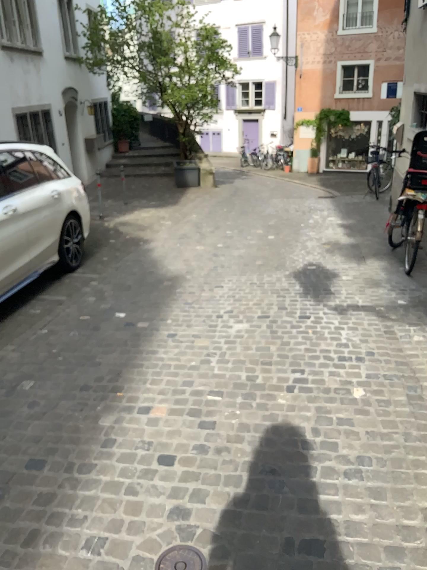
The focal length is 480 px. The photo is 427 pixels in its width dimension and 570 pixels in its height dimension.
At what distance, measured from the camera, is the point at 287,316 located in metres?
3.96

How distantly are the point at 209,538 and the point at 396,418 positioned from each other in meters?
1.23

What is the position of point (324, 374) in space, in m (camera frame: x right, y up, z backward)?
(0.71, -0.60, -3.03)

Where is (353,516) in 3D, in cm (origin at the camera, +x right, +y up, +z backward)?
(57, -95, -192)

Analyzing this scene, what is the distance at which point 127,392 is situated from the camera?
2.92 metres

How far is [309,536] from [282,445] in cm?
56

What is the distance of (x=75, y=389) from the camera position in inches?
117

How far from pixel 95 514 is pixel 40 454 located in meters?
0.54

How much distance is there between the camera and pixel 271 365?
3176mm

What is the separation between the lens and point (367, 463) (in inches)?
87.3

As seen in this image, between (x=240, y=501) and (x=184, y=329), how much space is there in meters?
1.90

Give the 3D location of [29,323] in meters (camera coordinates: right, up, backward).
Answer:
(-1.57, -0.38, -4.08)

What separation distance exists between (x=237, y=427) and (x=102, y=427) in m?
0.73

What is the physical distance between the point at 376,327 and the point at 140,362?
1813mm

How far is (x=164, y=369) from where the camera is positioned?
10.4 feet

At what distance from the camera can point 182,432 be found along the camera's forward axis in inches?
98.7

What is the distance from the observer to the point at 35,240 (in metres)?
4.52

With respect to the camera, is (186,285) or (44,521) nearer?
(44,521)

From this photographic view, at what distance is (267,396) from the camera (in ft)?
9.21
